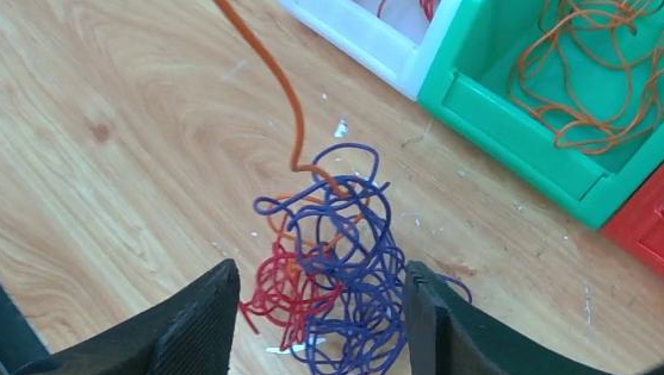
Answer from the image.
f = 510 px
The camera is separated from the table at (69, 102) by 0.38 m.
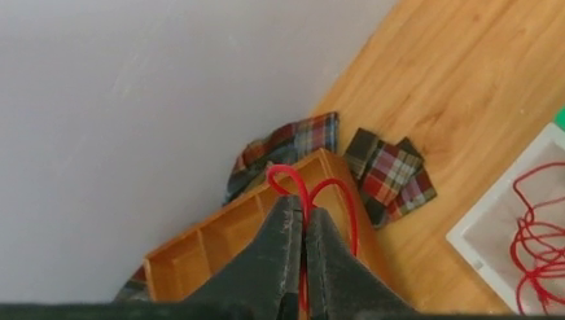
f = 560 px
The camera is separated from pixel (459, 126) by 0.54 m.
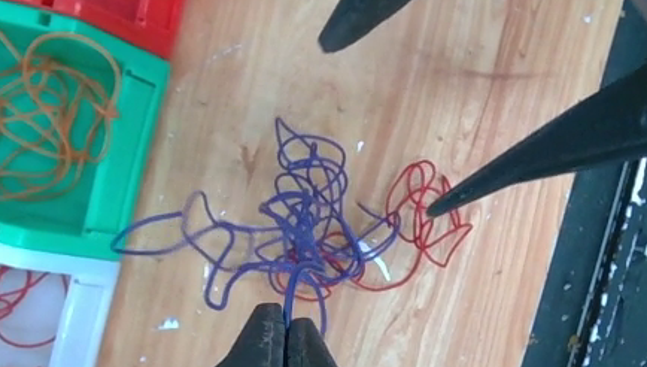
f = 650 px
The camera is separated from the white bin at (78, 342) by 0.36 m.
